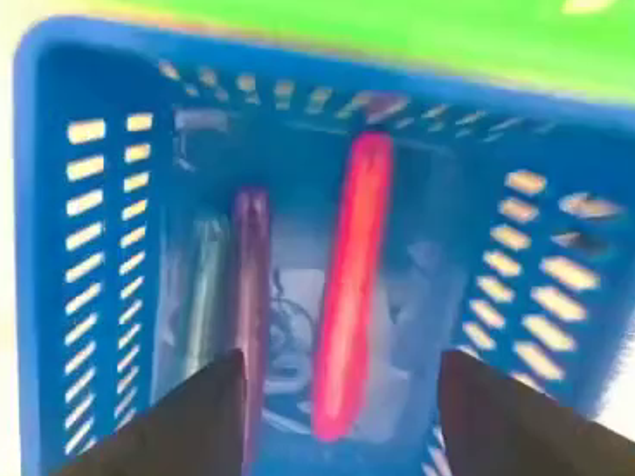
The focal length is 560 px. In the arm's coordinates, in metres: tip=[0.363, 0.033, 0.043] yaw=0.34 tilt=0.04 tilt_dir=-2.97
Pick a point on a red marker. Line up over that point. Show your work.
Red marker: at (345, 285)
Spot straight below the gripper: (338, 289)
Error right in the image ≈ 0.003 m
Error up in the image ≈ 0.001 m
Image right, in the arm's axes = (cos(yaw), sin(yaw)) = (cos(0.34), sin(0.34)) = (0.943, 0.333)
Image up, in the arm's axes = (-sin(yaw), cos(yaw)) = (-0.333, 0.943)
Move = error right × image right + error up × image up = 0.003 × (0.943, 0.333) + 0.001 × (-0.333, 0.943) = (0.002, 0.002) m
New position = tip + move = (0.363, 0.033) + (0.002, 0.002) = (0.365, 0.035) m
Length of the move = √(0.002² + 0.002²) = 0.003 m
Already lined up (within 0.02 m)? 0.003 < 0.02, so yes
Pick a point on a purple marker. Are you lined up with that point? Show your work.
Purple marker: at (247, 294)
Spot straight below the gripper: (338, 289)
Error right in the image ≈ -0.024 m
Error up in the image ≈ -0.002 m
Image right, in the arm's axes = (cos(yaw), sin(yaw)) = (cos(0.34), sin(0.34)) = (0.943, 0.333)
Image up, in the arm's axes = (-sin(yaw), cos(yaw)) = (-0.333, 0.943)
Move = error right × image right + error up × image up = -0.024 × (0.943, 0.333) + (-0.002) × (-0.333, 0.943) = (-0.022, -0.010) m
New position = tip + move = (0.363, 0.033) + (-0.022, -0.010) = (0.341, 0.023) m
Length of the move = √((-0.022)² + (-0.010)²) = 0.024 m
Lined up (within 0.02 m)? 0.024 ≥ 0.02, so no
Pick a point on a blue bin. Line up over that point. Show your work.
Blue bin: at (73, 261)
Spot straight below the gripper: (338, 289)
Error right in the image ≈ -0.055 m
Error up in the image ≈ 0.019 m
Image right, in the arm's axes = (cos(yaw), sin(yaw)) = (cos(0.34), sin(0.34)) = (0.943, 0.333)
Image up, in the arm's axes = (-sin(yaw), cos(yaw)) = (-0.333, 0.943)
Move = error right × image right + error up × image up = -0.055 × (0.943, 0.333) + 0.019 × (-0.333, 0.943) = (-0.058, 0.000) m
New position = tip + move = (0.363, 0.033) + (-0.058, 0.000) = (0.305, 0.033) m
Length of the move = √((-0.058)² + 0.000²) = 0.058 m
Already lined up (within 0.02 m)? 0.058 ≥ 0.02, so no
